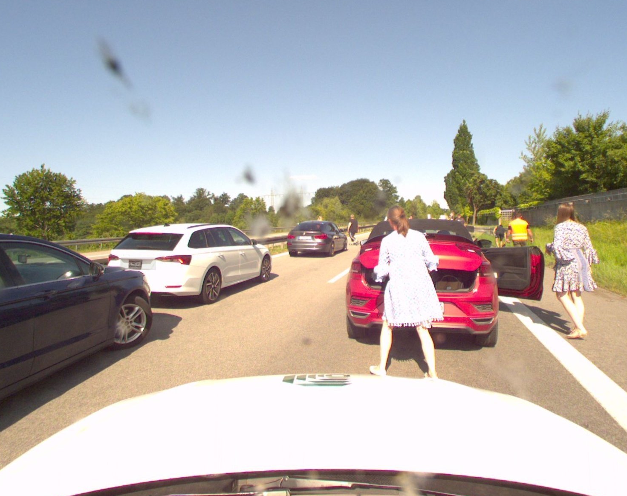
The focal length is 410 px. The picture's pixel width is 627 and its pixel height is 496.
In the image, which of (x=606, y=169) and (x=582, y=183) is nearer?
(x=606, y=169)

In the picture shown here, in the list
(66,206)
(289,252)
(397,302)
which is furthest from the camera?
(66,206)

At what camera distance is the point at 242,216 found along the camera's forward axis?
7447 cm

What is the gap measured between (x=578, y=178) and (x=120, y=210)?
133 feet

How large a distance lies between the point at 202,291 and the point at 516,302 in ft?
18.5

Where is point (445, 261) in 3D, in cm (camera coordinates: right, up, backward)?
(137, -12, -434)

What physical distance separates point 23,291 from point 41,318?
28 centimetres

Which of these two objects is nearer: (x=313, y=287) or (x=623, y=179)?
(x=313, y=287)

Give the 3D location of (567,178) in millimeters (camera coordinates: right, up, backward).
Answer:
(16049, 4378, -25972)

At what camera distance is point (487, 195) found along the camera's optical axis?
49853 millimetres

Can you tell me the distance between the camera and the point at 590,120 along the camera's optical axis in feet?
77.0

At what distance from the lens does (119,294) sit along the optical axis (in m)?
4.63

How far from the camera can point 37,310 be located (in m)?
3.50

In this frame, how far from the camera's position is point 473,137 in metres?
58.3

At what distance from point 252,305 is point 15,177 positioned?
35.3 meters

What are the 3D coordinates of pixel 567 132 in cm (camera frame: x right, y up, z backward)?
(1530, 692, -2461)

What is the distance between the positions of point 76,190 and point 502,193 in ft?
144

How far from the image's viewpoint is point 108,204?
144ft

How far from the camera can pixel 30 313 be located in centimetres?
341

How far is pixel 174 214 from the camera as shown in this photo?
4474cm

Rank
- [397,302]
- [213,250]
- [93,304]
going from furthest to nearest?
[213,250], [93,304], [397,302]

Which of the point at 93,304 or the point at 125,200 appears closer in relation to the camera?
the point at 93,304

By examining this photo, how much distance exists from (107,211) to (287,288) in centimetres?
4035
